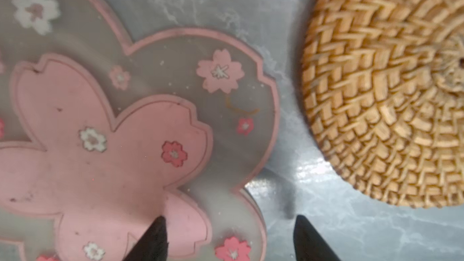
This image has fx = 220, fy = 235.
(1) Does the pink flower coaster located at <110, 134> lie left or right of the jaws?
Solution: Left.
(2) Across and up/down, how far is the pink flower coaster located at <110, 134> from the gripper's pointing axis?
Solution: You'd move 47 mm left and 36 mm up.
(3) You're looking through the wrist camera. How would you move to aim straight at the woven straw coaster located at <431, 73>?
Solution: Shift 68 mm right and 62 mm up.
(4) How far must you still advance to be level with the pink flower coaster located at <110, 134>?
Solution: Looks like 13 mm.
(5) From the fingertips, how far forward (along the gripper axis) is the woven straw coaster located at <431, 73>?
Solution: Around 9 mm forward.
